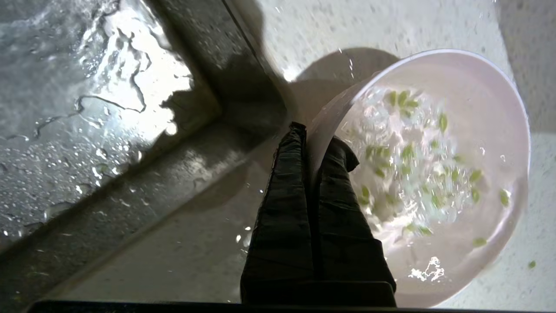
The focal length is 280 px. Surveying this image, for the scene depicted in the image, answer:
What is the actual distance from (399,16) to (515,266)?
11.84 inches

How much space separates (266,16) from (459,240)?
0.595 ft

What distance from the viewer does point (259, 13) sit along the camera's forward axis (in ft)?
0.558

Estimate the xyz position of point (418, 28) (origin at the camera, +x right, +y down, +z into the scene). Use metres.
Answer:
(0.103, -0.099, 0.211)

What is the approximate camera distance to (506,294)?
315mm

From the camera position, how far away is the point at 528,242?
311 mm

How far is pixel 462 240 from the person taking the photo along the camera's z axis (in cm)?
17.5

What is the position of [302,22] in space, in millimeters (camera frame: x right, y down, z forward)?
(14, -88, 181)

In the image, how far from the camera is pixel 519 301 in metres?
0.325

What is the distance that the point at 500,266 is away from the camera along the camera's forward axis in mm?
302

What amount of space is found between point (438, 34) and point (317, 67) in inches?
4.05

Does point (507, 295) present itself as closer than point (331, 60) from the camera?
No

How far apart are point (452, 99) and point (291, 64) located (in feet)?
0.317

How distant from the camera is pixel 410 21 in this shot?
20.8 centimetres

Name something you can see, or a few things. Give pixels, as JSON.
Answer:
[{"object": "bowl", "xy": [413, 165]}]

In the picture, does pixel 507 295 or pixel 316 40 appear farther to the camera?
pixel 507 295

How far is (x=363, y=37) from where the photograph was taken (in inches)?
7.79
